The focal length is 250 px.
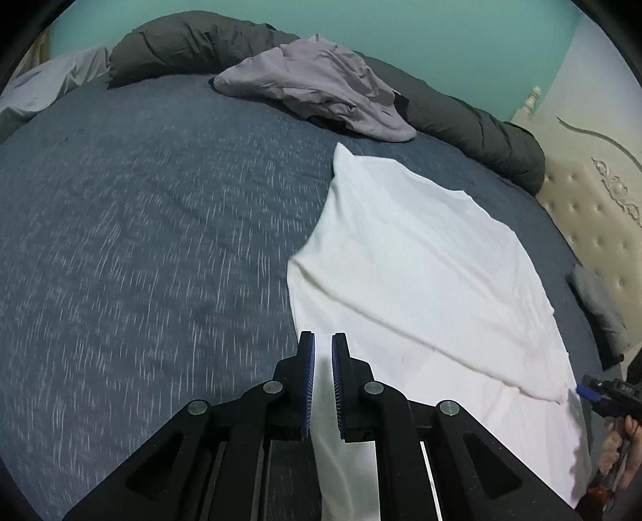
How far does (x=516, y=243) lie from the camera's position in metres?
0.404

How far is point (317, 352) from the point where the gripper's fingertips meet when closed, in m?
0.037

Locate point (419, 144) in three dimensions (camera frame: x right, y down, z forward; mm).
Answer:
(275, -366, 592)

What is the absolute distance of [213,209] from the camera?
20.7cm

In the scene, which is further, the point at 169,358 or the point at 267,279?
the point at 267,279

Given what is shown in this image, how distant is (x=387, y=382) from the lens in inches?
6.61

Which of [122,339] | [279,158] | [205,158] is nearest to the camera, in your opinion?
[122,339]

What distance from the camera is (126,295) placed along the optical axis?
0.136m

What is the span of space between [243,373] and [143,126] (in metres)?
0.394

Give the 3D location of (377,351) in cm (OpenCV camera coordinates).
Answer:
(4.2, 5.9, 18.0)

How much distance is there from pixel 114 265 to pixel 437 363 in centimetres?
27.7

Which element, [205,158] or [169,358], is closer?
[169,358]

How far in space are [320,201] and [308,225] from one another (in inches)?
1.80

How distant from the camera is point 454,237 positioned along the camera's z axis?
315mm

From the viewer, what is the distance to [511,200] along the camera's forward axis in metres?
0.652

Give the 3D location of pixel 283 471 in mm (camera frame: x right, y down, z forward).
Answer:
(-23, 120, 115)

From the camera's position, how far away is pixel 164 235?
0.173 meters

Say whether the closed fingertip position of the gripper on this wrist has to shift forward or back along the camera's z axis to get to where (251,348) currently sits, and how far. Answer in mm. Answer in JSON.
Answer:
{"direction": "forward", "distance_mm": 25}

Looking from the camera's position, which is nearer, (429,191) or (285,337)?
(285,337)

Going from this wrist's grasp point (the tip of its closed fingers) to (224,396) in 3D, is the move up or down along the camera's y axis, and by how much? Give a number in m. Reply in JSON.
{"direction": "down", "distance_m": 0.041}

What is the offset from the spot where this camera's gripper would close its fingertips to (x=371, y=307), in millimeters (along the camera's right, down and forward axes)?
(39, -8, 61)

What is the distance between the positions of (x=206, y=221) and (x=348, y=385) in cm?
17.8

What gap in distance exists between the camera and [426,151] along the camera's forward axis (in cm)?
56.8

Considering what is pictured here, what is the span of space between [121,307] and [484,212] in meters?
0.591

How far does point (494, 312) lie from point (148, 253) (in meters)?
0.359

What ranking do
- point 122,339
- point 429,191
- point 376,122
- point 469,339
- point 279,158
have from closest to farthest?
1. point 122,339
2. point 469,339
3. point 279,158
4. point 429,191
5. point 376,122

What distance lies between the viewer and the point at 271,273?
0.192m
